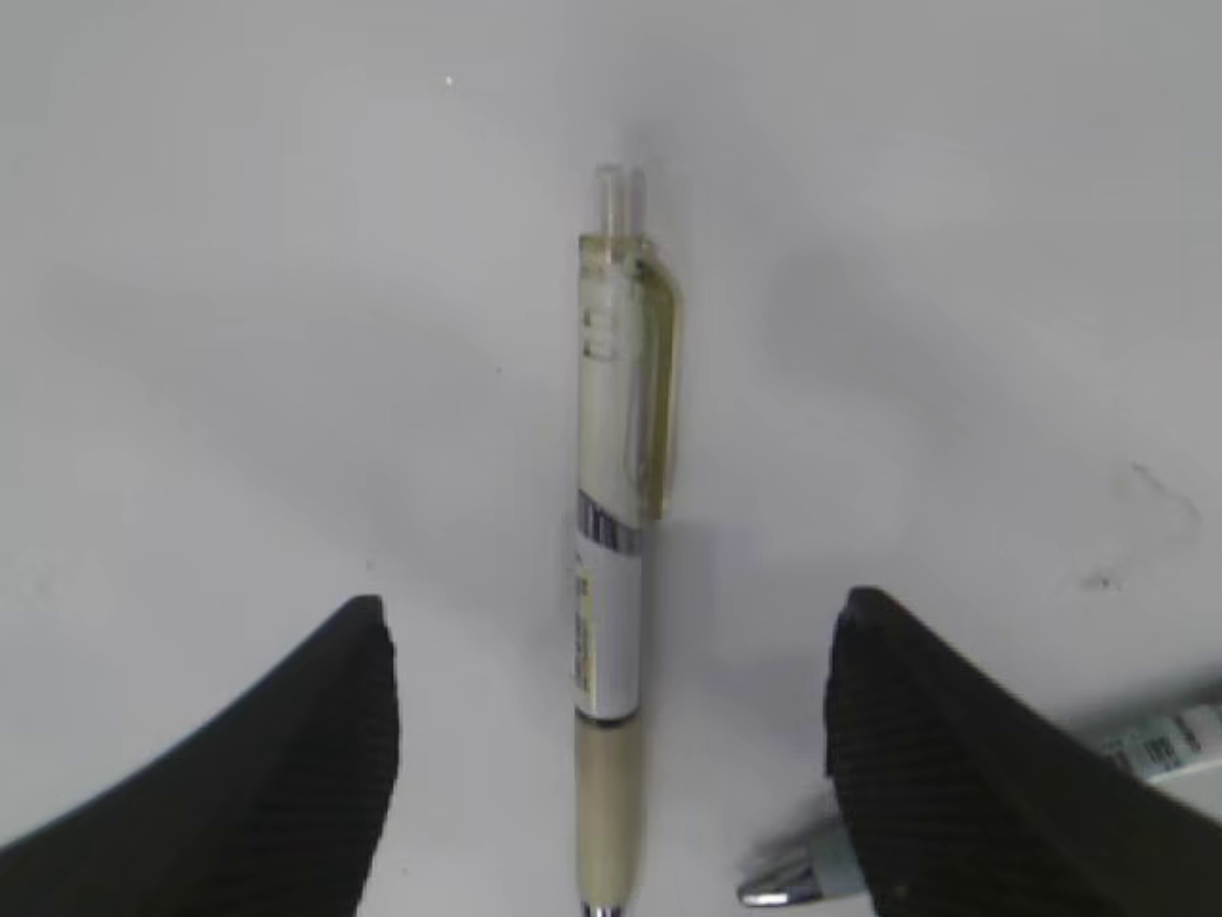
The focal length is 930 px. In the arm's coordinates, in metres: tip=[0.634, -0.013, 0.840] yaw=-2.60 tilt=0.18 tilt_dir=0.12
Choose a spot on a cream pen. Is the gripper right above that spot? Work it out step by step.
Cream pen: pixel (617, 572)
Where the gripper would land: (639, 491)
Error right in the picture ≈ -0.004 m
Error up in the picture ≈ -0.014 m
Picture right, in the arm's axes = (cos(yaw), sin(yaw)) = (cos(-2.60), sin(-2.60)) = (-0.857, -0.516)
Picture up, in the arm's axes = (-sin(yaw), cos(yaw)) = (0.516, -0.857)
Move = error right * picture right + error up * picture up = -0.004 * (-0.857, -0.516) + (-0.014) * (0.516, -0.857) = (-0.004, 0.014) m
Target = tip + move = (0.634, -0.013) + (-0.004, 0.014) = (0.630, 0.001) m
Length of the move = sqrt((-0.004)^2 + 0.014^2) = 0.015 m
Lined up (within 0.02 m)? 0.015 < 0.02, so yes
